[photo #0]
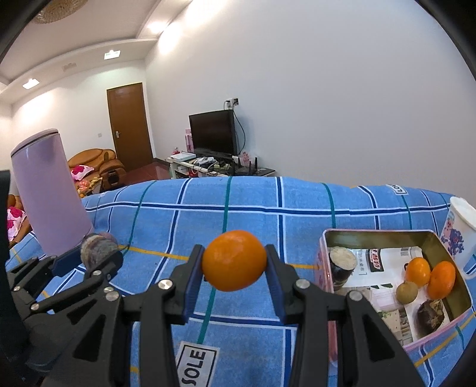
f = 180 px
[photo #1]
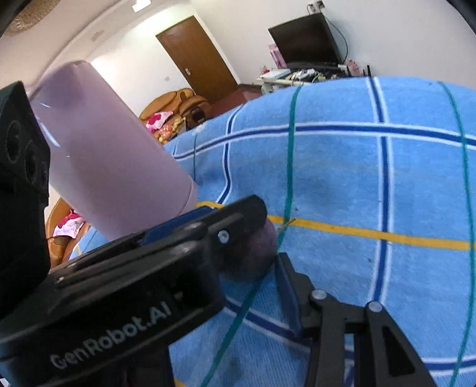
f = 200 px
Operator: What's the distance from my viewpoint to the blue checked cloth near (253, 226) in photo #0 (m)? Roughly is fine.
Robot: around 0.25 m
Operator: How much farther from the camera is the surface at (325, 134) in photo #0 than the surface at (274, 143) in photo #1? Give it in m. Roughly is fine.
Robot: 0.90 m
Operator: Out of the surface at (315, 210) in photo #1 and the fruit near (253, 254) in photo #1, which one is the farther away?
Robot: the surface at (315, 210) in photo #1
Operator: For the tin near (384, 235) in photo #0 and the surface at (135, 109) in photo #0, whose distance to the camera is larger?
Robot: the surface at (135, 109) in photo #0
